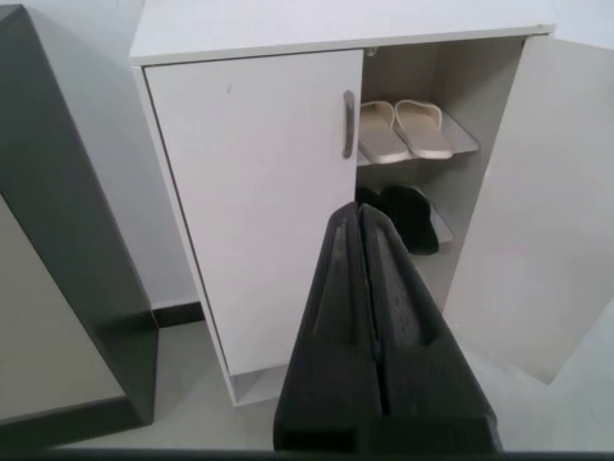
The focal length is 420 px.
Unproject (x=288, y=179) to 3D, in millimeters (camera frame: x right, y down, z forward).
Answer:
(-24, -68, 566)

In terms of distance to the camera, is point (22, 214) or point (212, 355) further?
point (212, 355)

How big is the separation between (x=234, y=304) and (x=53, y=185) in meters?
0.322

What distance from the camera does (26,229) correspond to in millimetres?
539

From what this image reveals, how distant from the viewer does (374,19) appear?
51.7cm

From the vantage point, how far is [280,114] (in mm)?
507

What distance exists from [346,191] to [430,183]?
338mm

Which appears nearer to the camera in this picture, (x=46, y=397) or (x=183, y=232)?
(x=183, y=232)

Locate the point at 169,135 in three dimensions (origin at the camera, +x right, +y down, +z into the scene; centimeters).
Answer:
(-16.0, -11.2, 49.5)

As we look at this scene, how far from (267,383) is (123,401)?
300 mm

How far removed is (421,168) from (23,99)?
2.333ft

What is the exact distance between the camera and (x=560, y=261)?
2.065 feet

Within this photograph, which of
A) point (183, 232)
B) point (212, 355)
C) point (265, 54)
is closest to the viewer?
point (265, 54)

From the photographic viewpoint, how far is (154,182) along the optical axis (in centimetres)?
82.3

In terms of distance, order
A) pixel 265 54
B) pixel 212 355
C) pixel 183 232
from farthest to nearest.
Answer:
1. pixel 212 355
2. pixel 183 232
3. pixel 265 54

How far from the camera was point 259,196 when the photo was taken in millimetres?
573

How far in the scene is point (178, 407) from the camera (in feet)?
2.973

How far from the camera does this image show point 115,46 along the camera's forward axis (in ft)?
2.200

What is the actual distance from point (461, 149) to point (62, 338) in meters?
0.705

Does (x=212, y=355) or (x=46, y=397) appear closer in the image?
(x=46, y=397)

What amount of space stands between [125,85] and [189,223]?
0.301m

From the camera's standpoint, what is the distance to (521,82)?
548mm

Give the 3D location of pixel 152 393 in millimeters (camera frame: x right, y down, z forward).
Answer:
(-336, 358, 916)
